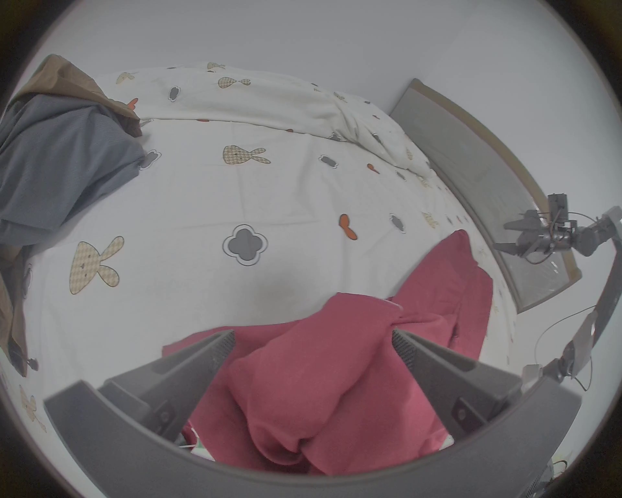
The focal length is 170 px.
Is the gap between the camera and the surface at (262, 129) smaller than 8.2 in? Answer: no
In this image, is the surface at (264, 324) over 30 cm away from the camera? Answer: no
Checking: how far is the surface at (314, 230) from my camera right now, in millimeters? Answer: 218 mm
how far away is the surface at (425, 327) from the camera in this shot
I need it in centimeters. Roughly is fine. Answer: 14 cm
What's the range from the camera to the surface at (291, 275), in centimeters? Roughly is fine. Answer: 18 cm
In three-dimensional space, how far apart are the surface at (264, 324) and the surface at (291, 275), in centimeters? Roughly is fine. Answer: 6 cm
